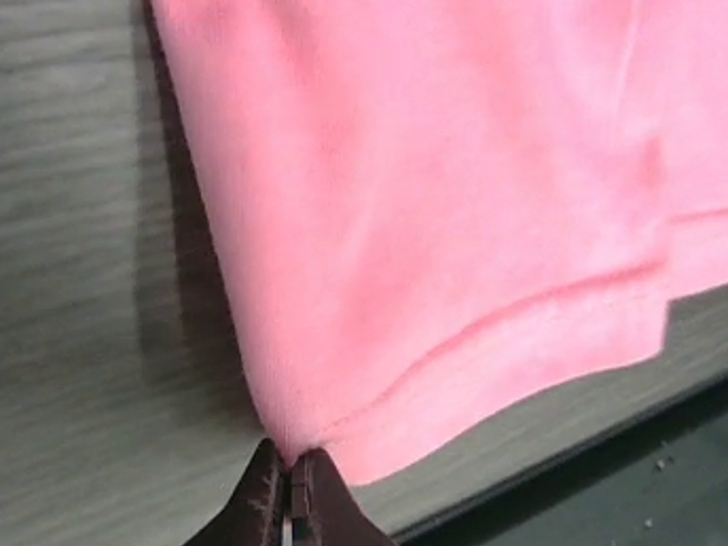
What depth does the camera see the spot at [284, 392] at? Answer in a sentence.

The photo places the spot at [284, 392] at a depth of 5.9 inches.

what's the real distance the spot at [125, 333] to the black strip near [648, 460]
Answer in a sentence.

The straight-line distance between the spot at [125, 333] and the black strip near [648, 460] is 7.6 inches.

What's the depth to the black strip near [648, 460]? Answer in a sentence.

Measured from the camera, the black strip near [648, 460] is 10.5 inches away.

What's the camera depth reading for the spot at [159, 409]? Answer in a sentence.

From the viewpoint of this photo, the spot at [159, 409] is 5.7 inches away.

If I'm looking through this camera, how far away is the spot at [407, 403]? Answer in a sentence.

The camera sees the spot at [407, 403] at a depth of 6.7 inches.

